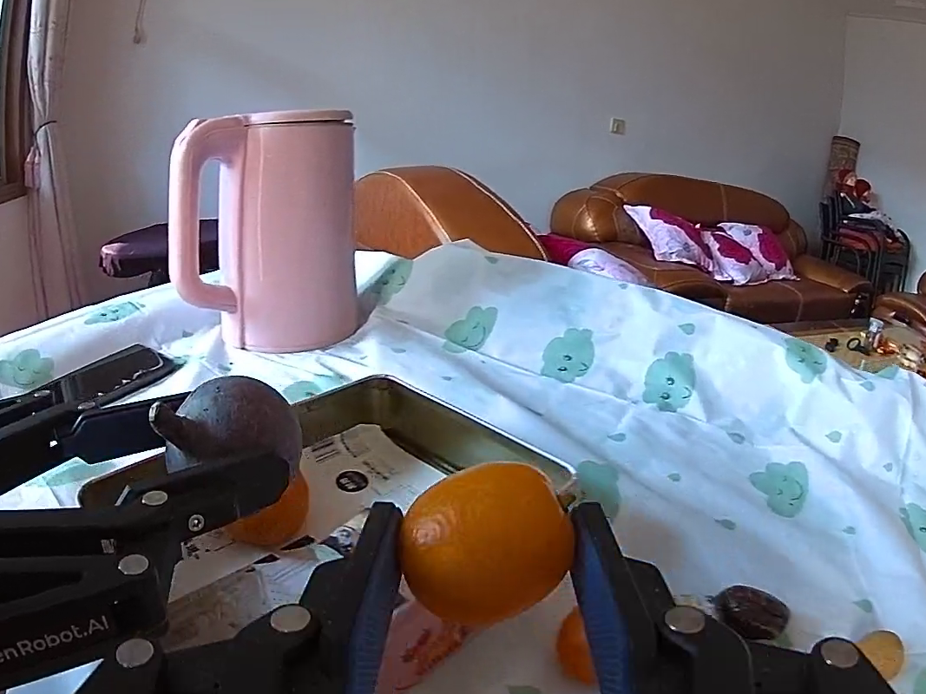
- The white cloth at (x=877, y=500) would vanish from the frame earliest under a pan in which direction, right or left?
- Left.
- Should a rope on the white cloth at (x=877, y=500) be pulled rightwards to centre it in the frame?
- No.
